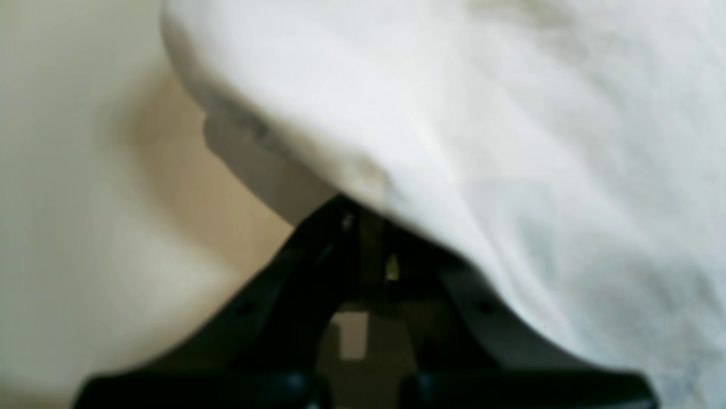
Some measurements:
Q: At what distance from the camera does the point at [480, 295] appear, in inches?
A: 2.6 in.
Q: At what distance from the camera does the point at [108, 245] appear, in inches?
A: 4.0 in.
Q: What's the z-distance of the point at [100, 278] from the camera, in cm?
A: 10.1 cm.
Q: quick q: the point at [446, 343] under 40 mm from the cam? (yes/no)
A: No.
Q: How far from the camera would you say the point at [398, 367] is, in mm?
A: 111 mm.
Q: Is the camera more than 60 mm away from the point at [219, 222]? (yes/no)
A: Yes.
